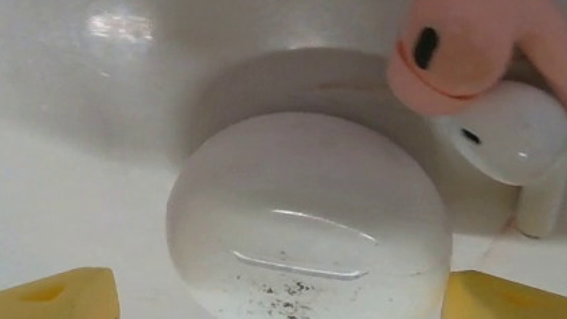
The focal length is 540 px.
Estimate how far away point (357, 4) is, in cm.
7.9
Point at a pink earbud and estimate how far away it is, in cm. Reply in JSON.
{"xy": [467, 22], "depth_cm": 6.7}
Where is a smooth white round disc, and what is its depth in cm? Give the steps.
Position in the image: (309, 238)
Edges: (173, 191), (447, 275)
Size in pixels = √((447 - 173)² + (275 - 191)²) = 287 px
Physical size ≈ 4.7 cm
Distance from the camera = focal length × physical size / size in pixels = 540 × 4.7 / 287 = 8.8 cm
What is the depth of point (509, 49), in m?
0.068
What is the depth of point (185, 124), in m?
0.099
